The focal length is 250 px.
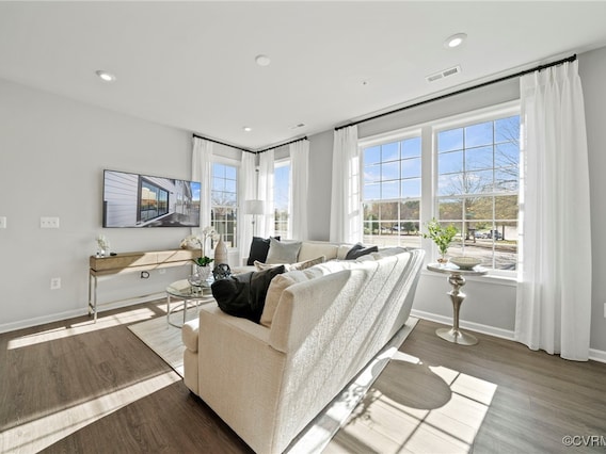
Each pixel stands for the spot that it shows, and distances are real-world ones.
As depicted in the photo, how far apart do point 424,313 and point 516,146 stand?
2.16 m

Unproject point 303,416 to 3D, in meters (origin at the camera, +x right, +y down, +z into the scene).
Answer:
(0.00, 1.02, 1.38)

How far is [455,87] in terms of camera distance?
3.02 metres

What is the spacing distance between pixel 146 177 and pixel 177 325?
222cm

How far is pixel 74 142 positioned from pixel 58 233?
3.81ft

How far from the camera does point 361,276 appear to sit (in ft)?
5.22

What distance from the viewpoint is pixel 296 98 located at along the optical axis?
3.17m

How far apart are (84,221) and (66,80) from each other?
1627mm

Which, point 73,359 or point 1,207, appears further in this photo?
point 1,207

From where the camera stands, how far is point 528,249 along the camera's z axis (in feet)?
8.76

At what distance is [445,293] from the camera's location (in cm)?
320

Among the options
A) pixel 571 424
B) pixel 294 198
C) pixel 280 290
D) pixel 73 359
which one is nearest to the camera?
pixel 280 290

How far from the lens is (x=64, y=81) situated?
261 centimetres

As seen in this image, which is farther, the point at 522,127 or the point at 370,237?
the point at 370,237

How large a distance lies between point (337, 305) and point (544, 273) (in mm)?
2384

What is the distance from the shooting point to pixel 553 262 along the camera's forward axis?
2523mm

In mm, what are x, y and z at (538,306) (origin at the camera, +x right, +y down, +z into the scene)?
(2235, 762, 2584)

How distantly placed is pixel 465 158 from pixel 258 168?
140 inches

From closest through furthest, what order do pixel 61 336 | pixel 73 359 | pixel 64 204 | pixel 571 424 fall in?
pixel 571 424 < pixel 73 359 < pixel 61 336 < pixel 64 204

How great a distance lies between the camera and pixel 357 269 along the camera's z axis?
158 centimetres

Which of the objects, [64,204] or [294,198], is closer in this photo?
[64,204]

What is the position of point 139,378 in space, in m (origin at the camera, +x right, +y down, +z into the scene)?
(-1.26, 1.17, 1.88)

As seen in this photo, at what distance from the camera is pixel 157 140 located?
381 cm
